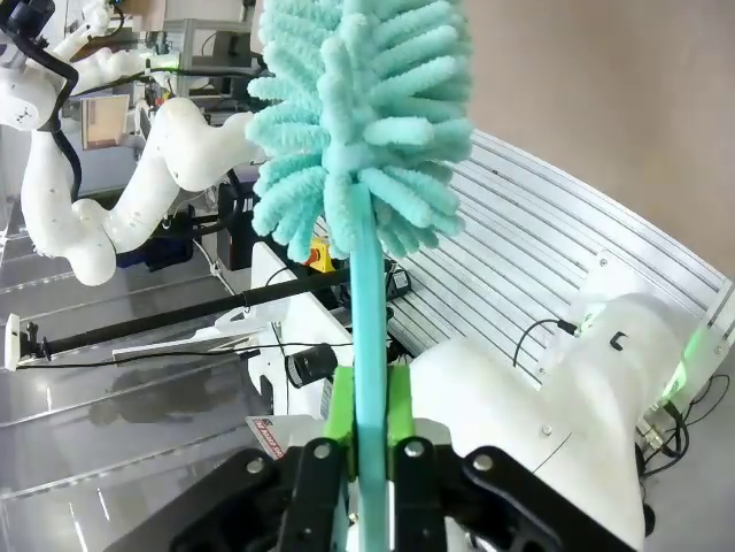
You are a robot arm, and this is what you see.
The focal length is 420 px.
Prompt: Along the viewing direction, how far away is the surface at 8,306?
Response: 282.2 centimetres

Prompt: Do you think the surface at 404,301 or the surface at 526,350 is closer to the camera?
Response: The surface at 526,350

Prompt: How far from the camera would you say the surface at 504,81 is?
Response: 43.5 centimetres

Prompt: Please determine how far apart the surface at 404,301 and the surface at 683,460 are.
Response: 56.0 centimetres

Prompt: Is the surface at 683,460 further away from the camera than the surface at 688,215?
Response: Yes

